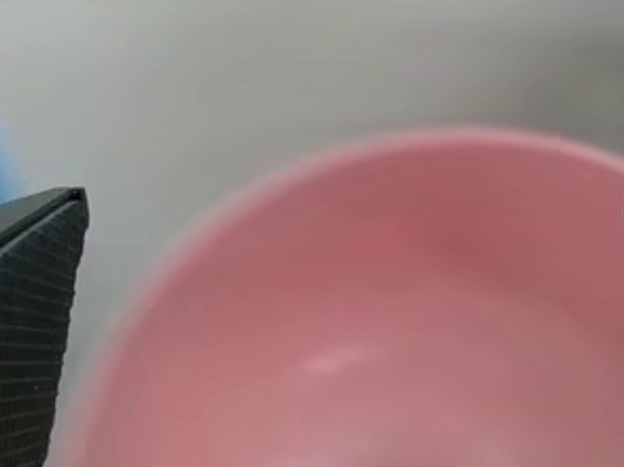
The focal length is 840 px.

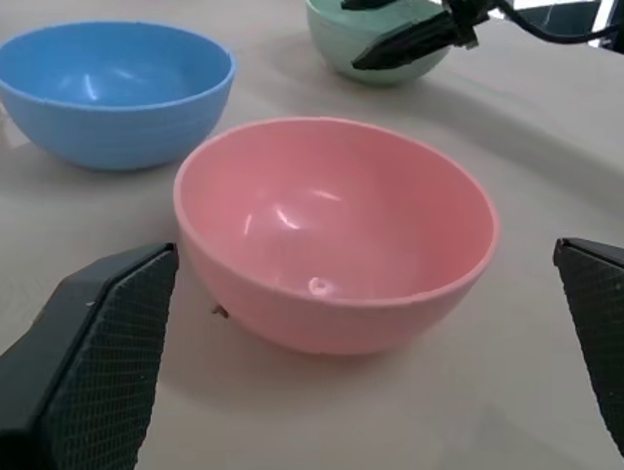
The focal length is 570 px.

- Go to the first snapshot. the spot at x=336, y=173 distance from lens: 18.6 cm.
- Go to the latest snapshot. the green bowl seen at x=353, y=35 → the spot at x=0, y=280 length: 30.2 cm.
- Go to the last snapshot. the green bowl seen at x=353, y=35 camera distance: 43.2 cm.
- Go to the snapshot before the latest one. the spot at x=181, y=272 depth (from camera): 18.4 cm.
